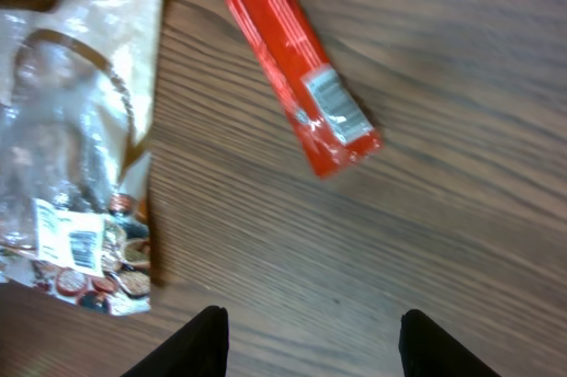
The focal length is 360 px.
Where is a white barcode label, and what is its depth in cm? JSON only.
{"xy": [343, 114], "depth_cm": 17.0}
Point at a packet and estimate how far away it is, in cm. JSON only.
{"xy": [65, 53], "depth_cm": 17.8}
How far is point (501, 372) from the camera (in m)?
0.187
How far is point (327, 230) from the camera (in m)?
0.192
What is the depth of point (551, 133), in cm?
15.5
